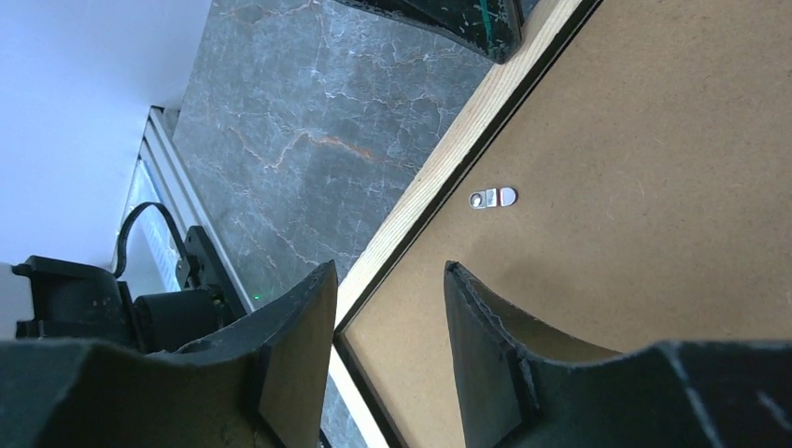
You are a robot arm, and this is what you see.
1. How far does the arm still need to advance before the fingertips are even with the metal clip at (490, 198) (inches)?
It's 1.4 in.
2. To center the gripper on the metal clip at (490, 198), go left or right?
Right.
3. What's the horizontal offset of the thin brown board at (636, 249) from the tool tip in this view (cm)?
Should be 8.5 cm to the right.
